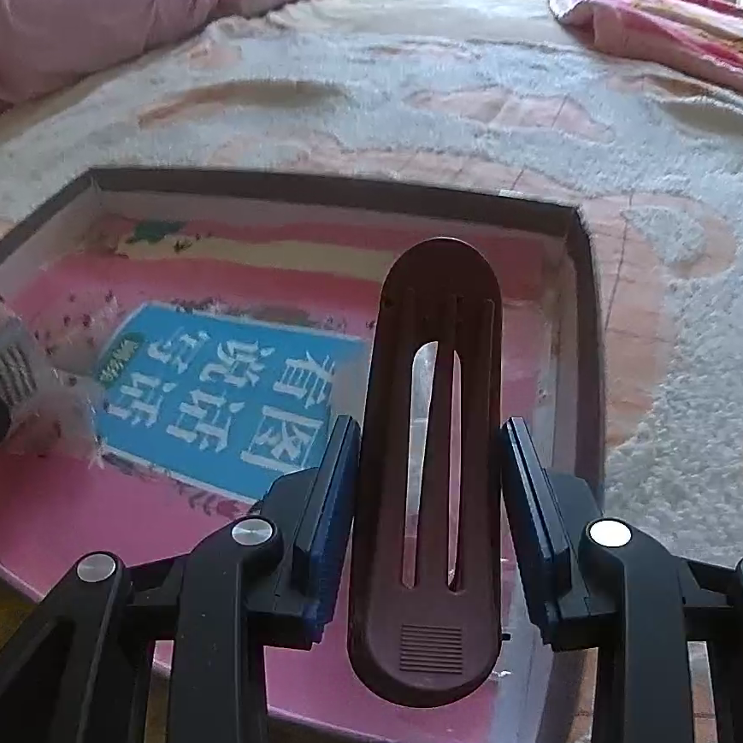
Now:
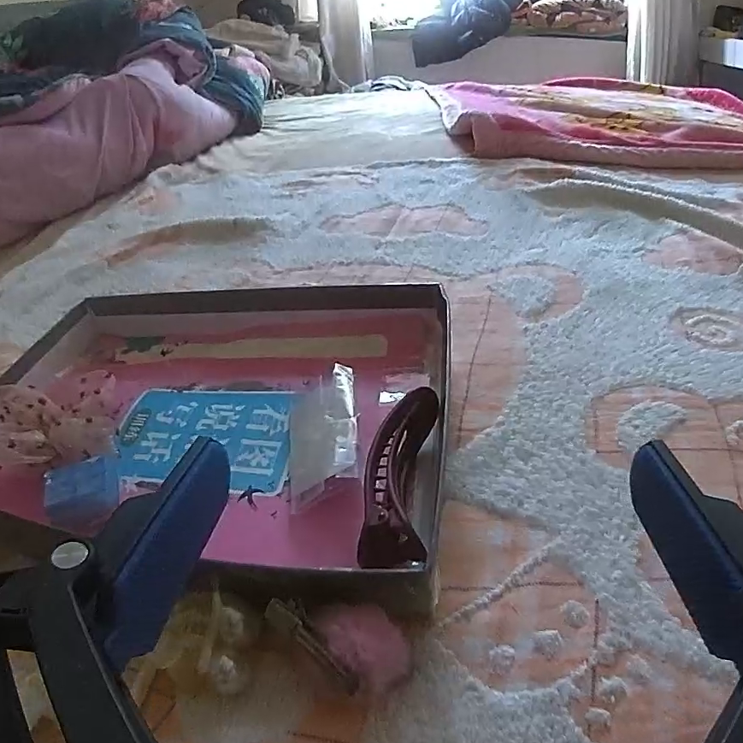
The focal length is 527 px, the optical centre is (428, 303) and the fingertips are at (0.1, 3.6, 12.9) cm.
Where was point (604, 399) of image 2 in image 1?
out of view
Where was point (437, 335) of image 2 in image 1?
[565, 279]
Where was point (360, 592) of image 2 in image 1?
out of view
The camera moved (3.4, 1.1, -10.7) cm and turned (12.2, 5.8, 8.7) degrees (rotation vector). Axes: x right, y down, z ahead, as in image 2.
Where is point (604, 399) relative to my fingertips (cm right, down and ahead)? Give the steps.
Match in image 1: out of view, so can't triangulate
Depth by eye ≈ 29.6 cm
Right of the camera ≈ 10.4 cm
Down from the camera ≈ 5.7 cm
Offset = (right, down, depth) - fingertips = (10.4, 5.7, 29.6) - (0.1, 3.6, 12.9) = (10.3, 2.1, 16.7) cm
If I closed now, would that point be between the fingertips? no
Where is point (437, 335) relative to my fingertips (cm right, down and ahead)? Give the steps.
Match in image 1: (565, 279)
Lens distortion: small
Corrected for the turn = (565, 279) rotated by (-12.2, -5.8, -8.7) degrees = (514, 375)
Parallax in x = 514 - 437 = 77 px
Pixels from centre = 514 - 428 = 86 px
Depth = (focal length * move right - pixels from centre * move ahead) / parallax = (527 * 3.4 - 86 * (-10.7)) / 77 = (1791.8 - (-920.2)) / 77 = 2712 / 77 = 35.2 cm
Right of the camera = (x - centre x) * depth / focal length = (437 - 428) * 35.2 / 527 = 0.6 cm
Down from the camera = (y - centre y) * depth / focal length = (335 - 303) * 35.2 / 527 = 2.1 cm
Offset = (right, down, depth) - fingertips = (0.6, 2.1, 35.2) - (0.1, 3.6, 12.9) = (0.5, -1.5, 22.3) cm
If I closed now, would that point be between the fingertips? no
